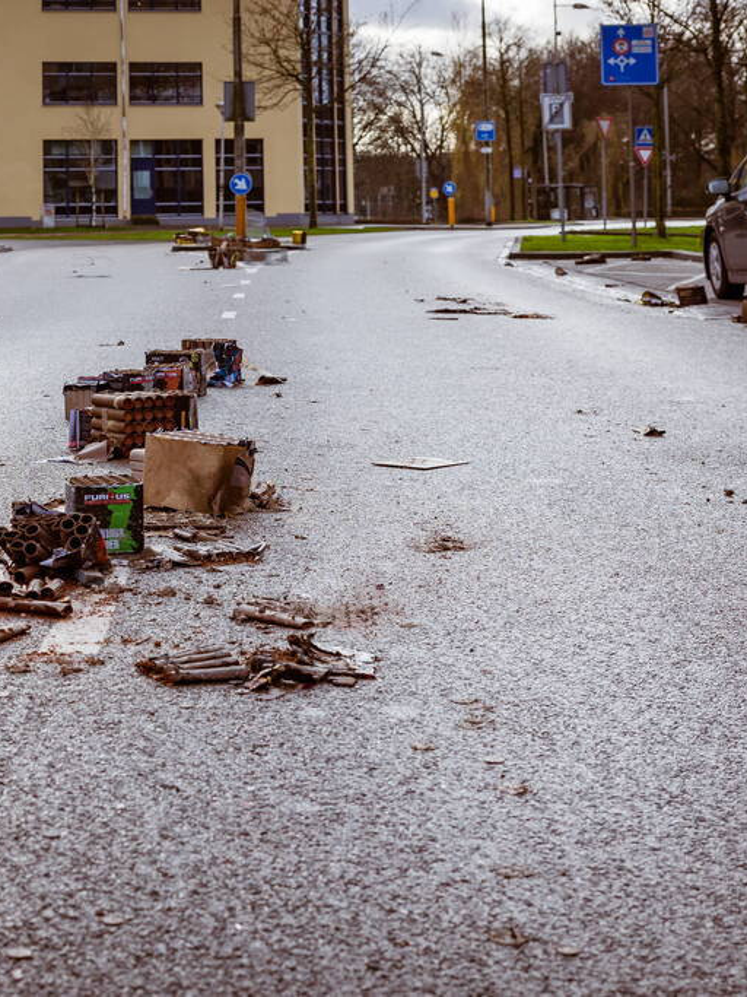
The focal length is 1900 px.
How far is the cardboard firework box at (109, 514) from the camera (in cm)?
627.3
